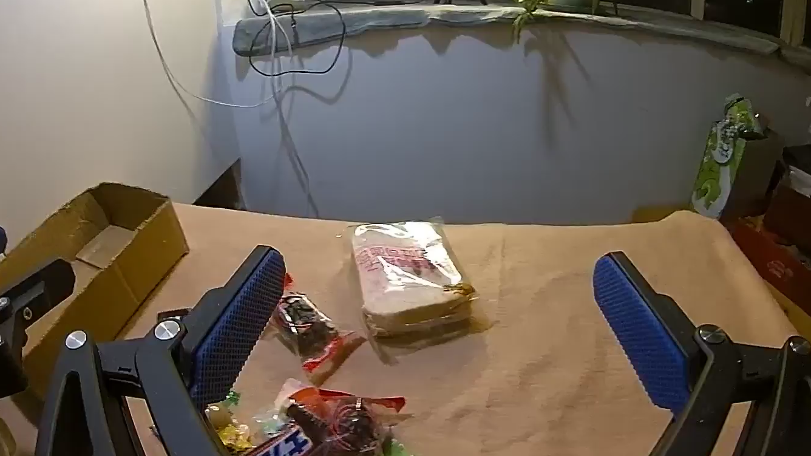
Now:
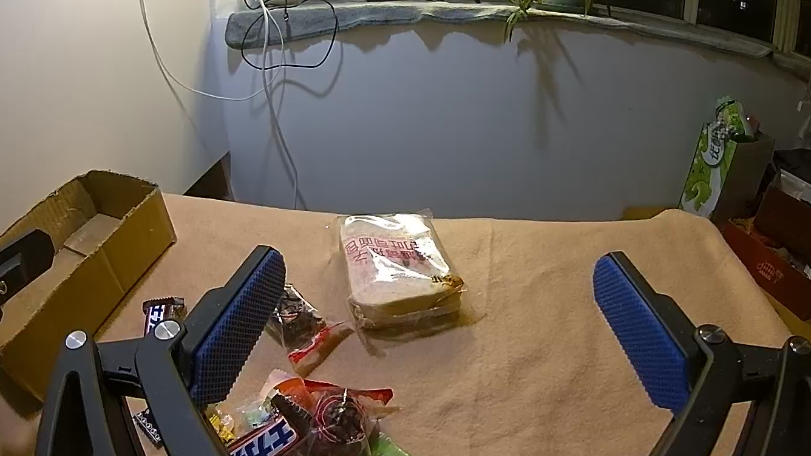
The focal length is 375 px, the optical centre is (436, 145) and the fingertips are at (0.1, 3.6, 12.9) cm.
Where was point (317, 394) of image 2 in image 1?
[331, 403]
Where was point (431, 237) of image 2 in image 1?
[443, 245]
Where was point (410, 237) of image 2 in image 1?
[421, 245]
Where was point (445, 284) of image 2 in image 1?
[456, 292]
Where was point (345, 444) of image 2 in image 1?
[358, 452]
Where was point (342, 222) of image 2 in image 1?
[354, 232]
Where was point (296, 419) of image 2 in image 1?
[311, 427]
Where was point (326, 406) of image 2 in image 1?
[340, 415]
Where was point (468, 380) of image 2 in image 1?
[480, 386]
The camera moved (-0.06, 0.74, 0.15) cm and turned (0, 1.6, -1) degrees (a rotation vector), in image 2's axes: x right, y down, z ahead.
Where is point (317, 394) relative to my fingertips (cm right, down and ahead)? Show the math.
Match in image 1: (331, 403)
Lens distortion: too large to triangulate
Estimated depth ≈ 18.4 cm
Right of the camera ≈ -7.3 cm
Down from the camera ≈ 15.3 cm
From the fingertips = (right, down, depth) − fingertips = (-7.3, 15.3, 18.4) − (0.1, 3.6, 12.9) = (-7.4, 11.7, 5.5) cm
Between the fingers? no
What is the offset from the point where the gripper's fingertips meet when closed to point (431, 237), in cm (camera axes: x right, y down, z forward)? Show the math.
Match in image 1: (443, 245)
Lens distortion: small
With the camera's turn undone = (443, 245) rotated by (0, -1.6, 1) degrees = (431, 245)
Shift in y = 245 − 237 = 8 px, too small to triangulate
Estimated depth ≈ 31.4 cm
Right of the camera ≈ -0.4 cm
Down from the camera ≈ 7.9 cm
From the fingertips = (right, down, depth) − fingertips = (-0.4, 7.9, 31.4) − (0.1, 3.6, 12.9) = (-0.5, 4.3, 18.5) cm
Between the fingers? no
